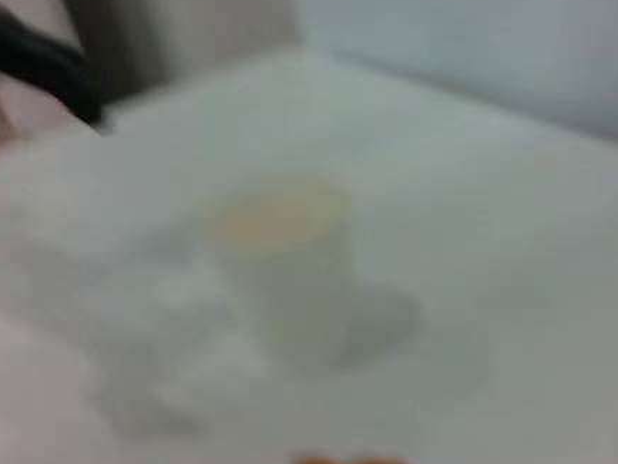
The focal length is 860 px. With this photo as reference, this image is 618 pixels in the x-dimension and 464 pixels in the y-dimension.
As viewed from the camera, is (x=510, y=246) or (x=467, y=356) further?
(x=510, y=246)

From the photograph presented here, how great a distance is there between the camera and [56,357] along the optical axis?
468 millimetres

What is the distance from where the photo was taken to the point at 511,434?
348mm

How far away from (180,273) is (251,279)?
0.463ft

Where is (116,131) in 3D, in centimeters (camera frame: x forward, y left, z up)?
(74.6, 16.3, 8.5)

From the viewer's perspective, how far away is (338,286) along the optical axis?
410mm

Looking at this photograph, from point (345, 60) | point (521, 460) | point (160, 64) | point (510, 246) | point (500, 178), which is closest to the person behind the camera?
point (521, 460)

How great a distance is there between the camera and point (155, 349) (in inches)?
17.93

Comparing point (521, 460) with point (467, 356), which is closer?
point (521, 460)

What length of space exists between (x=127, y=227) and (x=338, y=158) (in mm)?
153

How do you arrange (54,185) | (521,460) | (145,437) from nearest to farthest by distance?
(521,460) < (145,437) < (54,185)

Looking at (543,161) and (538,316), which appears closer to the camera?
(538,316)

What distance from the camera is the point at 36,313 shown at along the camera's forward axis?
0.513 m

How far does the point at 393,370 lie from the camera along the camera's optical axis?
0.400 m

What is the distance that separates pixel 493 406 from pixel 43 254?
336 millimetres

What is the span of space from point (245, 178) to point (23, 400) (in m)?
0.237

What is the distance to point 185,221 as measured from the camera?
1.898 ft

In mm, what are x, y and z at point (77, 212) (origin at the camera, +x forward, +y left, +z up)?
(624, 163, 13)

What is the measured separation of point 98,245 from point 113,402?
171 mm

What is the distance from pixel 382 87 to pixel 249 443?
1.355 ft

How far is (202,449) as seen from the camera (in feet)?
1.249

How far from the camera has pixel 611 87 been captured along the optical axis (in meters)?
0.568

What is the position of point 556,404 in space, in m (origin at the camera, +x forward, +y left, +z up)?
(0.358, -0.104, -0.073)
